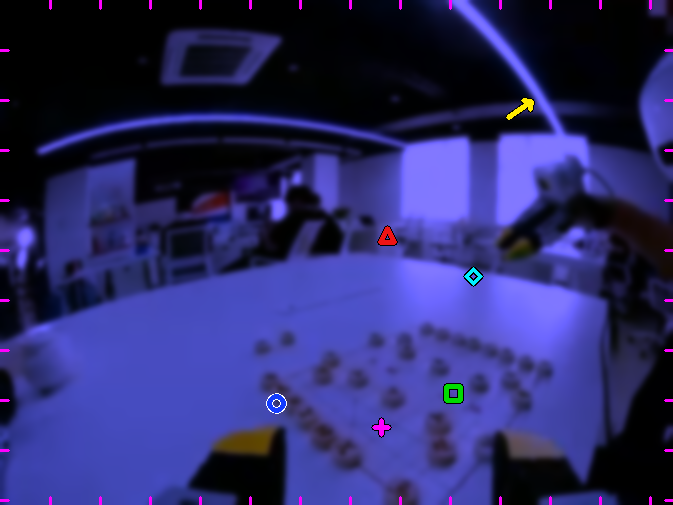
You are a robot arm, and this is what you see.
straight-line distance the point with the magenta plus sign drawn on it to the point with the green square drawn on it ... 0.10 metres.
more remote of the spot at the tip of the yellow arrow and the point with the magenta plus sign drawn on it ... The spot at the tip of the yellow arrow.
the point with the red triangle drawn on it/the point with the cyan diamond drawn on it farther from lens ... The point with the red triangle drawn on it.
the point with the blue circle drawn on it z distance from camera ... 0.28 metres.
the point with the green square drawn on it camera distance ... 0.27 metres.
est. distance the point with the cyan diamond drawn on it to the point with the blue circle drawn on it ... 0.79 metres.
